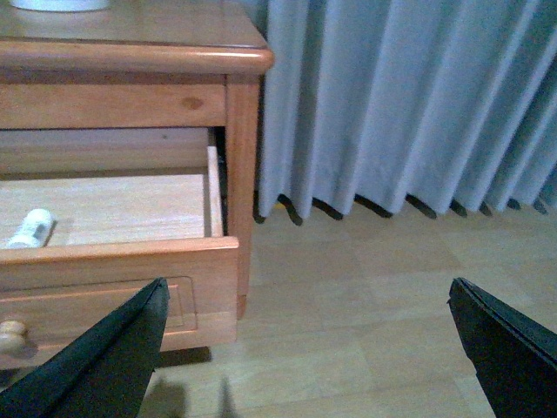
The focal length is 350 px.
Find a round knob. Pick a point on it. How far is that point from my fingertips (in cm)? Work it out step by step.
Where the fingertips would meet: at (305, 291), depth ≈ 10.0 cm
Round knob: at (13, 333), depth ≈ 28.1 cm
Forward = object depth − fingertip depth = 28.1 − 10.0 = 18.1 cm
Right of the fingertips ≈ -22.5 cm
Down from the fingertips ≈ 7.6 cm
Total distance = √(forward² + right² + down²) = √(18.1² + (-22.5)² + 7.6²) = 29.9 cm
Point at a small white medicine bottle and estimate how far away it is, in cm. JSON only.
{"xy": [30, 227], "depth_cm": 38.3}
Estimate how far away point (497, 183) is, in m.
1.032
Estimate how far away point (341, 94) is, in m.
0.795
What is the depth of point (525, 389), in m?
0.075
